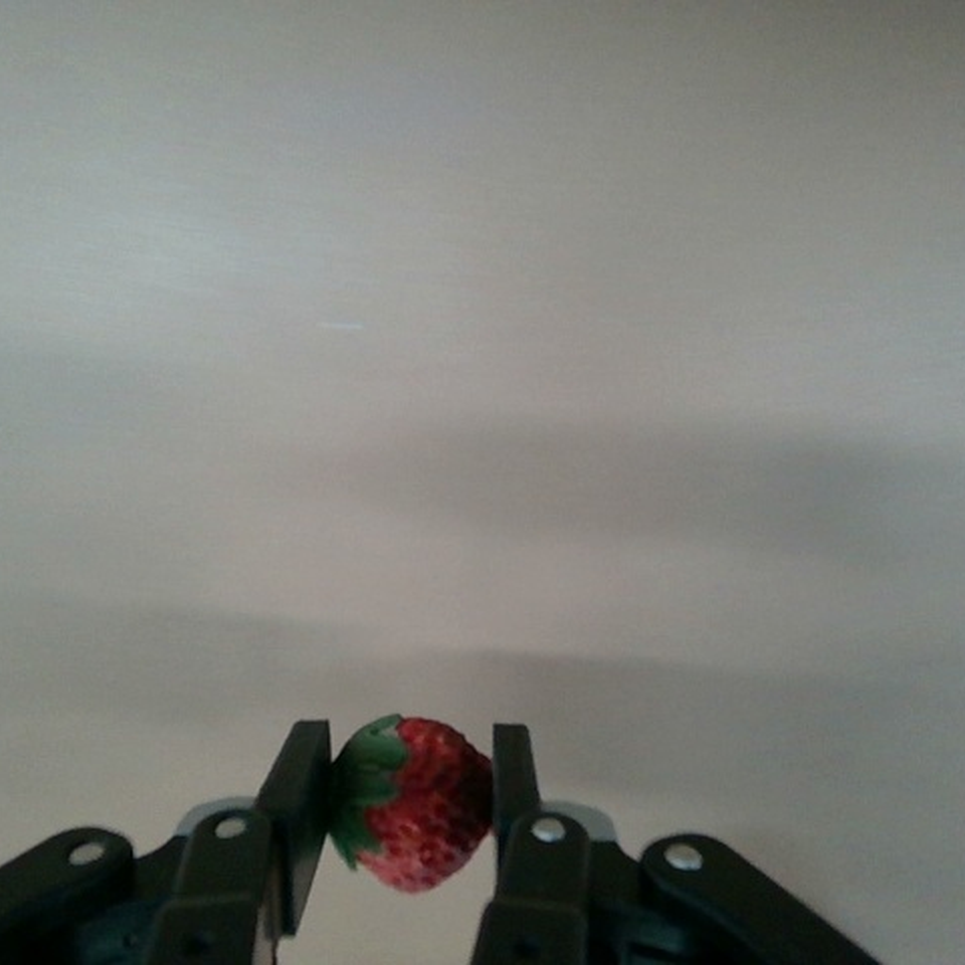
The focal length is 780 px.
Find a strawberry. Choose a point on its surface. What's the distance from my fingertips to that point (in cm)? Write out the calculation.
Where the fingertips would meet: at (414, 768), depth ≈ 16.4 cm
Strawberry: at (409, 805), depth ≈ 14.1 cm
Ahead = object depth - fingertip depth = 14.1 - 16.4 = -2.3 cm
Right of the fingertips ≈ 0.1 cm
Down from the fingertips ≈ -0.2 cm
Straight-line distance = sqrt(ahead^2 + right^2 + down^2) = sqrt((-2.3)^2 + 0.1^2 + (-0.2)^2) = 2.3 cm
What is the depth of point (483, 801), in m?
0.147
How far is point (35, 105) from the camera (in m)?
0.208
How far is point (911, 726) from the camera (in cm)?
22.6
